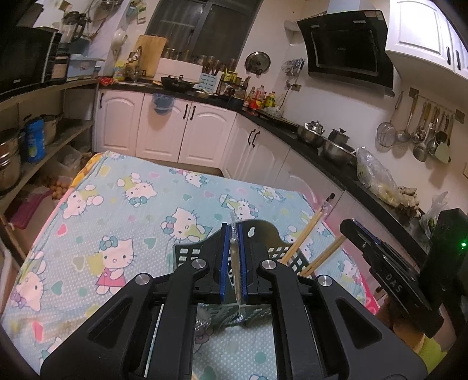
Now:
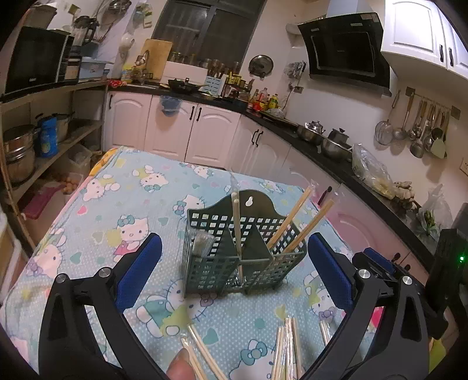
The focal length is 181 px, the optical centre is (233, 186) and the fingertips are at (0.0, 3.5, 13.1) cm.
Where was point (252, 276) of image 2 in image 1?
[253, 312]
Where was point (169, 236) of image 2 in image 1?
[157, 261]
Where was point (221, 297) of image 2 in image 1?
[218, 332]
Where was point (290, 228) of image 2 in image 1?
[297, 257]
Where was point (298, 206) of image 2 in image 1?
[307, 231]
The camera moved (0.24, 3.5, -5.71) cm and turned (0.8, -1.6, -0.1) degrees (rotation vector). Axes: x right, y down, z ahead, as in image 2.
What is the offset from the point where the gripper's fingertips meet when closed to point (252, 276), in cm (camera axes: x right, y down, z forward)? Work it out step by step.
In image 1: (253, 312)
Lens distortion: too large to triangulate
Estimated depth ≈ 25.2 cm
Right of the camera ≈ 2.9 cm
Down from the camera ≈ 13.8 cm
Offset = (right, down, depth) − fingertips = (2.9, 13.8, 25.2) − (0.0, 3.5, 13.1) = (2.9, 10.3, 12.1) cm
Is that point where the fingertips would close? no
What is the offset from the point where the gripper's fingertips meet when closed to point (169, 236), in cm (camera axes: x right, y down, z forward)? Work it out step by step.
In image 1: (157, 261)
Lens distortion: too large to triangulate
Estimated depth ≈ 33.0 cm
Right of the camera ≈ -12.6 cm
Down from the camera ≈ 9.8 cm
Offset = (right, down, depth) − fingertips = (-12.6, 9.8, 33.0) − (0.0, 3.5, 13.1) = (-12.6, 6.3, 19.9) cm
Is that point where the fingertips would close? no
